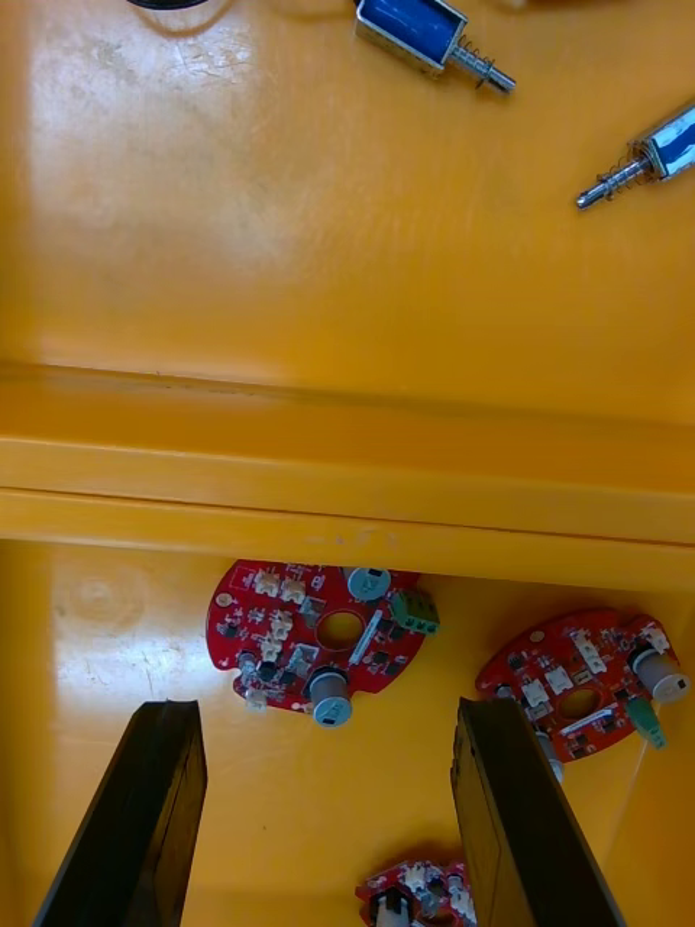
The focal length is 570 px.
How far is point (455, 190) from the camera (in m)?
0.190
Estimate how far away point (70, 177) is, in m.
0.188
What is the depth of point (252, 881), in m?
0.290
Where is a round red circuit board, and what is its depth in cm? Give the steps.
Pixel: (264, 616)
Endpoints: (208, 630), (419, 647)
Size in pixels = sqrt((419 - 208)^2 + (647 - 630)^2) = 212 px
True size: about 8.8 cm
Depth = focal length * true size / size in pixels = 570 * 8.8 / 212 = 23.7 cm
